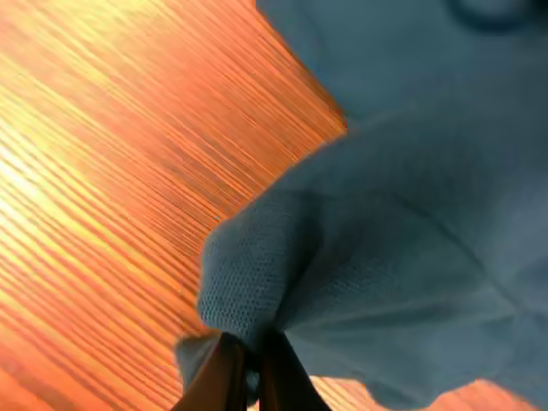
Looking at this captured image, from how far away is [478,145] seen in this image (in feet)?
0.632

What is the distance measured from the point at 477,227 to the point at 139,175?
0.185m

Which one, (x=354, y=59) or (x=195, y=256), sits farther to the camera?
(x=195, y=256)

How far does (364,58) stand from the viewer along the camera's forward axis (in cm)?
18.2

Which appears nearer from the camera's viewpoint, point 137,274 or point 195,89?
point 195,89

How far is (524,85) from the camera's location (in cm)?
18.7

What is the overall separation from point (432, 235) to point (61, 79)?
0.210 m

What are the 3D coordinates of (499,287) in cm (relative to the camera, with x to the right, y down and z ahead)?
(13.3, 4.8, 22.4)

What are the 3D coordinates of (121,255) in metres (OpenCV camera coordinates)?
(-0.087, 0.028, 0.207)

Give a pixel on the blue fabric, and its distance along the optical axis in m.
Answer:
(438, 206), 0.201 m

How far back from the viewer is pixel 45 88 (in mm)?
179

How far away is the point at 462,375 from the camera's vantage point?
0.771 feet

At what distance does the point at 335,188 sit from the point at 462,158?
6.8cm

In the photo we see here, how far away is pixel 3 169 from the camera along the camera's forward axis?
7.36 inches

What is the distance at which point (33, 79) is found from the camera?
0.580 ft

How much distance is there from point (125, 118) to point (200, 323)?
0.417 feet

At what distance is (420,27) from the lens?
0.179 meters
